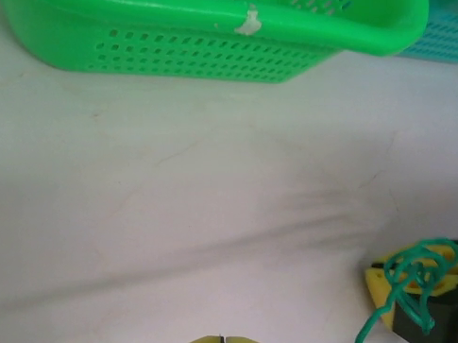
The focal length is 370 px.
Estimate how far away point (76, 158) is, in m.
0.20
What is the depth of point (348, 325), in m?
0.26
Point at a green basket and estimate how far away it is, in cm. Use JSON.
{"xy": [296, 36], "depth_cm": 16.5}
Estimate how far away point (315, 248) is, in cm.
26.3
